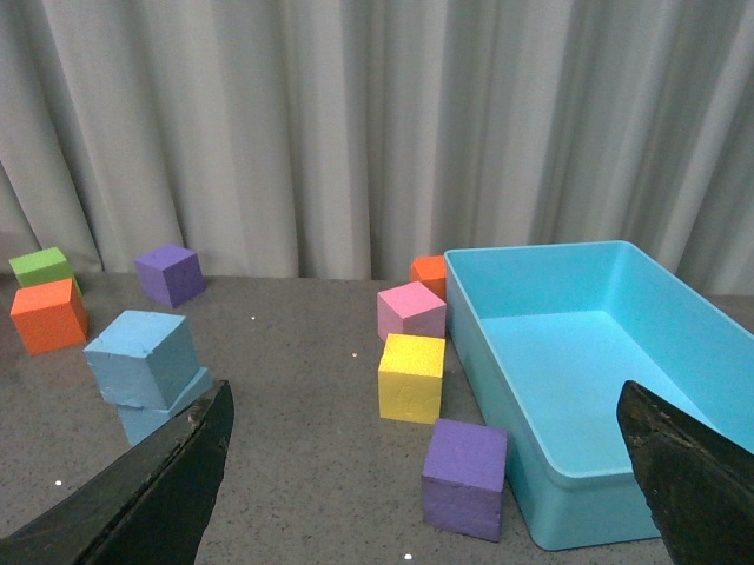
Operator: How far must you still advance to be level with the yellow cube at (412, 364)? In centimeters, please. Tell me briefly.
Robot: The axial distance from the jaws to the yellow cube at (412, 364) is 26.4 centimeters.
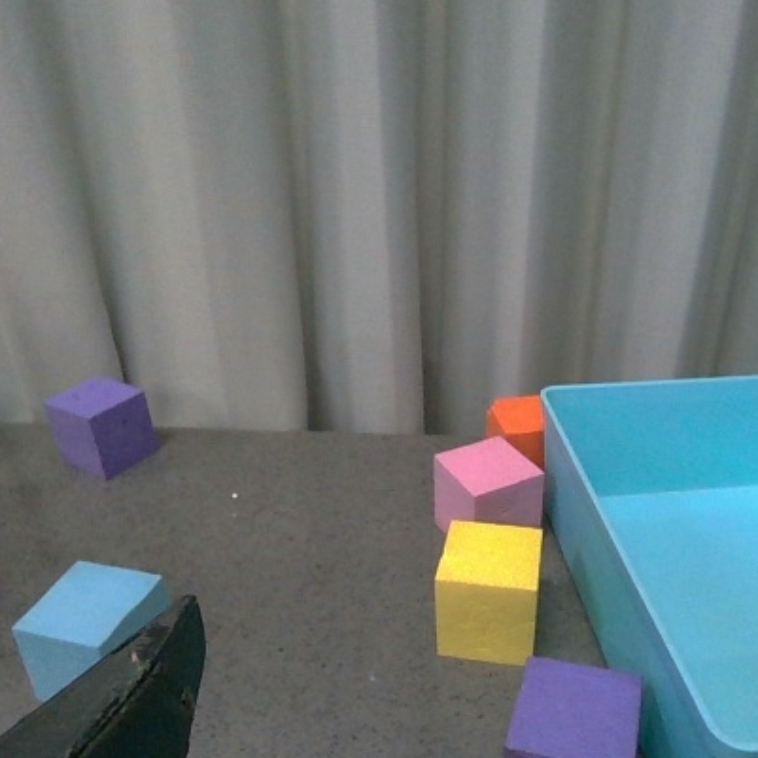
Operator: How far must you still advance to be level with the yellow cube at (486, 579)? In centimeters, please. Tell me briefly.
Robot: The axial distance from the jaws to the yellow cube at (486, 579) is 25.6 centimeters.
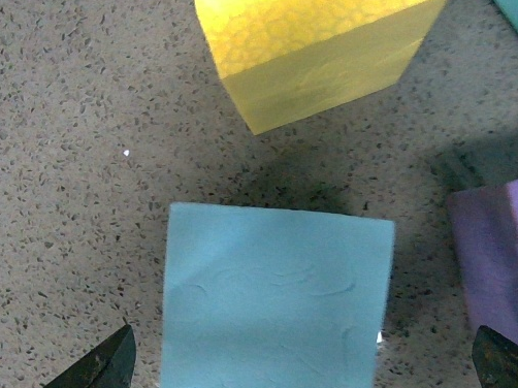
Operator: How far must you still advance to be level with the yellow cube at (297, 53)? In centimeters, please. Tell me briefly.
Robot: The axial distance from the jaws to the yellow cube at (297, 53) is 2.6 centimeters.
